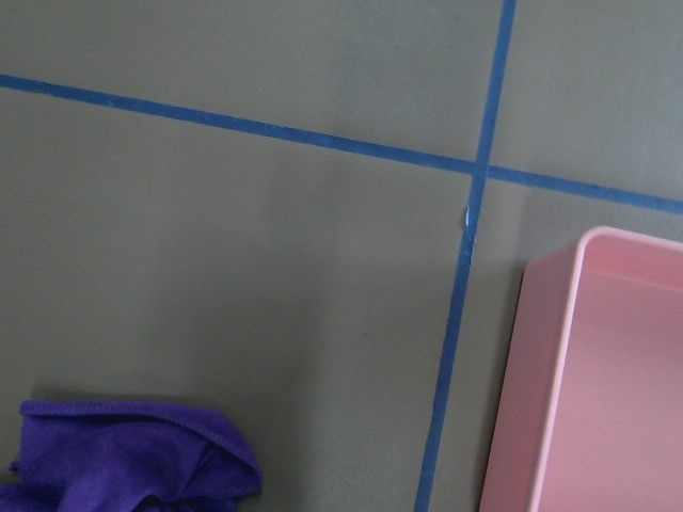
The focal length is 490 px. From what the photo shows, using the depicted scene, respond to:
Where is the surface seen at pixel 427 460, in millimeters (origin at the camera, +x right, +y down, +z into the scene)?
(62, 151, 361)

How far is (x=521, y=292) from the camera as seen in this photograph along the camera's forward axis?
364mm

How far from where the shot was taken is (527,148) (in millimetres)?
376

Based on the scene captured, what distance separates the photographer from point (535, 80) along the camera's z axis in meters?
0.379

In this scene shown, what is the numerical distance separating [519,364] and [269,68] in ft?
0.930

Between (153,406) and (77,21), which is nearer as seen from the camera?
(153,406)

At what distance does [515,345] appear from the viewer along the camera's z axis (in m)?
0.348

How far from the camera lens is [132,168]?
1.231 feet

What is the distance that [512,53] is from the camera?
381 mm

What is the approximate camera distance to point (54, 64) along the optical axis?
0.380 meters

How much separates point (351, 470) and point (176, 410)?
0.135m

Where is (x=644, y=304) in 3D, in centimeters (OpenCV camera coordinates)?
(22.3, 3.7, 36.5)

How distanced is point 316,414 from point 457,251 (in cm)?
16.0

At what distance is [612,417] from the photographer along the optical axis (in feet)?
1.181

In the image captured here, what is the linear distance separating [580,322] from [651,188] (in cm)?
11.7

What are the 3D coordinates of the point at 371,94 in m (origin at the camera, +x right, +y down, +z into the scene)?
(0.022, -0.123, 0.379)

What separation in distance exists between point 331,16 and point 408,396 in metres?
0.296

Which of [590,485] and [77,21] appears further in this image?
[77,21]

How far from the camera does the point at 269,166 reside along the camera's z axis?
0.375 meters

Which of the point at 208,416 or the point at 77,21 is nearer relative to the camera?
the point at 208,416

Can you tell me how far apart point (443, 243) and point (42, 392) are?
31.9cm
